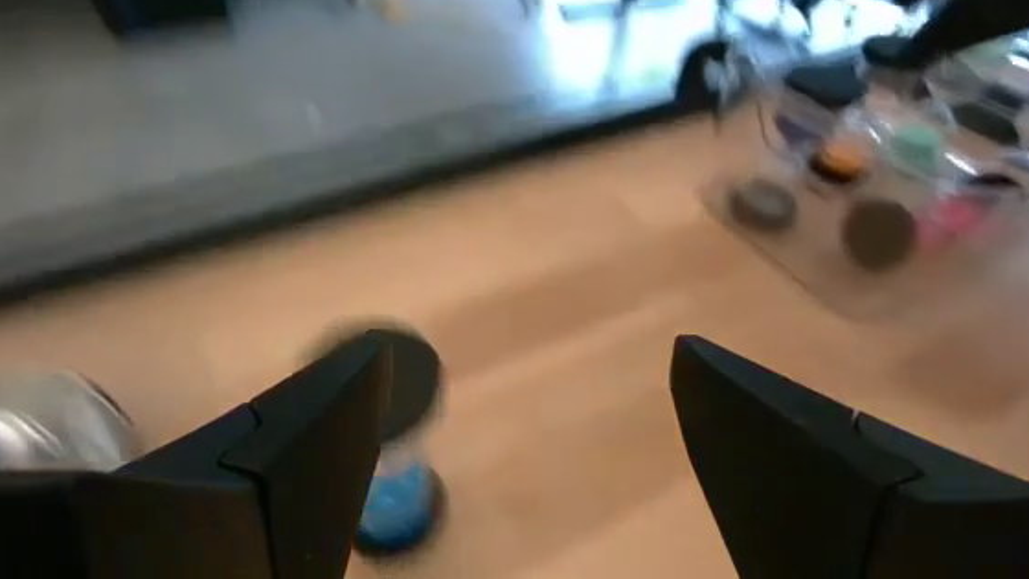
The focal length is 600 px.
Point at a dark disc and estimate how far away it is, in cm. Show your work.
Position in the image: (879, 236)
Edges: (879, 199), (879, 271)
Span in pixels = 271 − 199 = 72 px
True span ≈ 4.5 cm
Distance = focal length × true span ÷ span in pixels = 600 × 4.5 ÷ 72 = 37.5 cm
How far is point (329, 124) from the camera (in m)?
2.01
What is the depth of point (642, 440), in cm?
29.5
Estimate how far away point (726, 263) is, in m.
0.39
